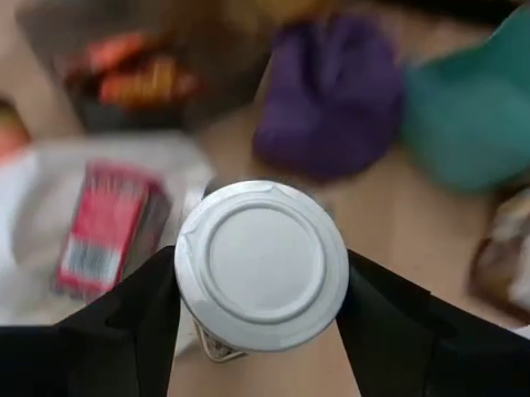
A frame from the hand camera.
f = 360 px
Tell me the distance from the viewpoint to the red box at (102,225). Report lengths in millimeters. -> About 195 millimeters
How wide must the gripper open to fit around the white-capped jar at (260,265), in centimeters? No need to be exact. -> About 4 centimeters
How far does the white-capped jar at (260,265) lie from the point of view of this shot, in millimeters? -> About 86 millimeters
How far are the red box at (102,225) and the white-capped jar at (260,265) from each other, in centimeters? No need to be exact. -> About 13 centimeters
